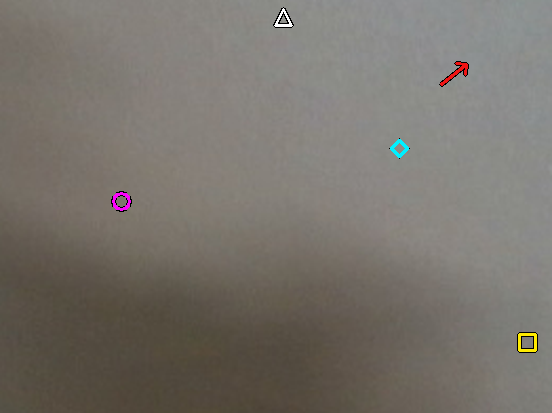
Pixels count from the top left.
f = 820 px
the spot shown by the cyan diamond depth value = 0.332 metres
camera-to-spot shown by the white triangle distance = 0.308 metres
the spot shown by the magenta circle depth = 0.316 metres
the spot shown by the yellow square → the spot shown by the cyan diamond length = 0.110 metres
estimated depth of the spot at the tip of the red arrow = 0.328 metres
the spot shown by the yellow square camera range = 0.370 metres
